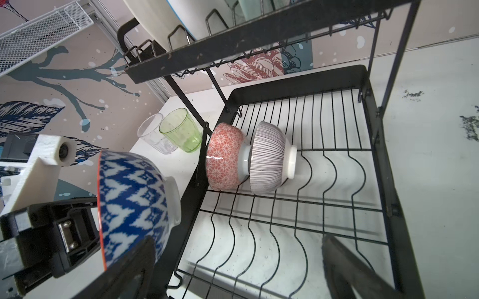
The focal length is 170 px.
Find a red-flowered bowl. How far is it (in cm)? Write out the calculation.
Position in the image: (228, 146)
Endpoints: (225, 189), (230, 125)
Size in pixels = √((230 - 225)² + (189 - 125)²) = 64 px
Actual size ≈ 10.0 cm
Distance from the camera = focal length × actual size / size in pixels = 170 × 10.0 / 64 = 26.6 cm
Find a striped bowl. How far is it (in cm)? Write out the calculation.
Position in the image: (273, 153)
Endpoints: (269, 191), (276, 126)
Size in pixels = √((276 - 269)² + (191 - 126)²) = 65 px
Actual size ≈ 9.0 cm
Distance from the camera = focal length × actual size / size in pixels = 170 × 9.0 / 65 = 23.5 cm
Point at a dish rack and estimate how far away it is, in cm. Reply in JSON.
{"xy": [247, 241], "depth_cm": 25.9}
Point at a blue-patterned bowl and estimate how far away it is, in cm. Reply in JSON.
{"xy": [138, 196], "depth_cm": 14.1}
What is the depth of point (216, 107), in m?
0.552
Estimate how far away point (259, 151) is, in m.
0.226
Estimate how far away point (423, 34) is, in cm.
37.9
